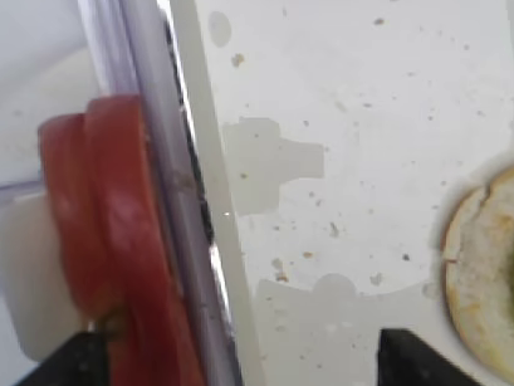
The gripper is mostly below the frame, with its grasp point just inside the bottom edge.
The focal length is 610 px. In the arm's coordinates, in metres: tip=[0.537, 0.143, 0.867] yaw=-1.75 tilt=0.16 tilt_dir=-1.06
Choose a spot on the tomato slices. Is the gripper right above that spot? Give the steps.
Tomato slices: at (120, 275)
Going straight down, the gripper lands at: (208, 248)
Gap right in the picture: about -0.025 m
Gap up in the picture: about 0.012 m (as if seen from straight overhead; perspective puts the point's pixel below the landing spot)
Picture right, in the arm's axes = (cos(yaw), sin(yaw)) = (cos(-1.75), sin(-1.75)) = (-0.178, -0.984)
Picture up, in the arm's axes = (-sin(yaw), cos(yaw)) = (0.984, -0.178)
Move = gap right * picture right + gap up * picture up = -0.025 * (-0.178, -0.984) + 0.012 * (0.984, -0.178) = (0.016, 0.022) m
Target = tip + move = (0.537, 0.143) + (0.016, 0.022) = (0.553, 0.165) m
Distance to move = sqrt(0.016^2 + 0.022^2) = 0.027 m
Lined up (within 0.02 m)? 0.027 >= 0.02, so no
